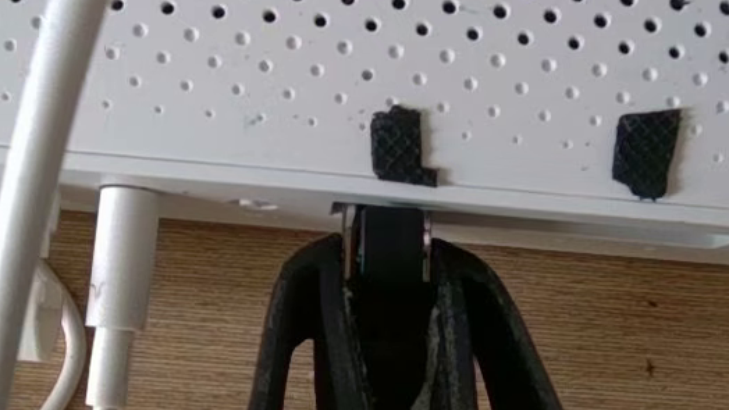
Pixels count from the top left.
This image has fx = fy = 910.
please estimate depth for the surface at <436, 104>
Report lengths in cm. 11.5 cm, roughly.
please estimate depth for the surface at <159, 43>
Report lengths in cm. 11.4 cm, roughly.
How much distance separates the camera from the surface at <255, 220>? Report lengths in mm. 142 mm or so.
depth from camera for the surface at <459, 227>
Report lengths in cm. Its depth is about 13.6 cm.
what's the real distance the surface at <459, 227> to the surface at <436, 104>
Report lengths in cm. I'd say 2.7 cm.
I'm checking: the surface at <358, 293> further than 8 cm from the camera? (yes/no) Yes
